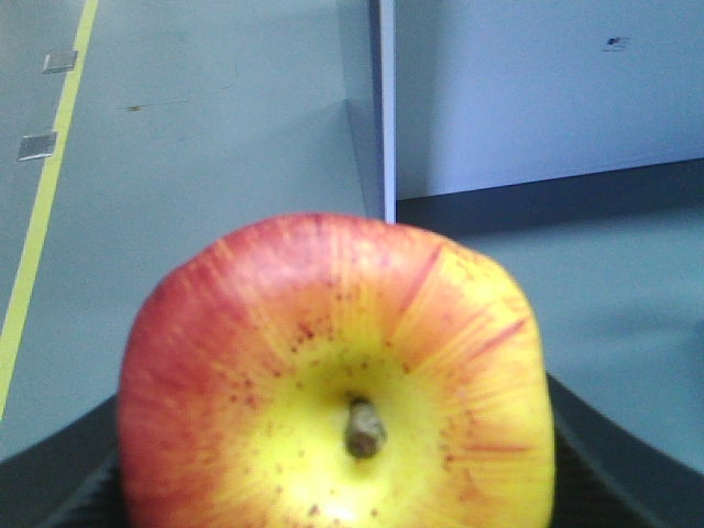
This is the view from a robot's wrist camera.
Estimate depth: the surface at (x=146, y=227). (in m) A rough figure will do.

Close to 1.6 meters.

Give me the range from the camera to the surface at (x=155, y=18). (in m) A rough figure will do.

Estimated at 2.2 meters.

Which has the larger distance to the camera, the surface at (x=89, y=33) or the surface at (x=320, y=425)?

Farther: the surface at (x=89, y=33)

As seen in the photo, which lies farther from the camera: the surface at (x=340, y=107) or the surface at (x=440, y=330)?

The surface at (x=340, y=107) lies farther out.

I want to know how far the surface at (x=613, y=428) is from the camera. (in m) A rough figure will do.

I'd say 0.1 meters.

